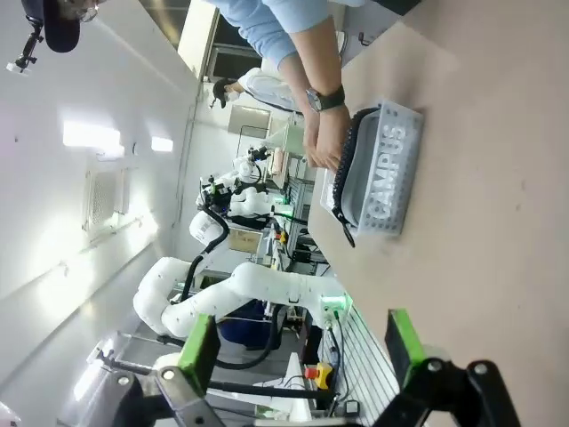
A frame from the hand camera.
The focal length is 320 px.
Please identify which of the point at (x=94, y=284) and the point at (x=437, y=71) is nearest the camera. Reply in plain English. Going with the point at (x=437, y=71).
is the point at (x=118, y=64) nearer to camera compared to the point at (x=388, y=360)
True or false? false
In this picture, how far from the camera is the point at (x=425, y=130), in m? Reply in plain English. Around 0.44 m.
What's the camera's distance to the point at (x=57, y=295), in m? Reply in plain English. Looks like 2.10 m.
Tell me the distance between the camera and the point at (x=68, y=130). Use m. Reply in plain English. It's roughly 2.03 m from the lens.
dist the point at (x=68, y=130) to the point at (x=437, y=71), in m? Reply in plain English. That's roughly 2.55 m.
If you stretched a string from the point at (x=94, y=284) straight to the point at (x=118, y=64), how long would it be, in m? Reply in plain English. Looks like 2.18 m.
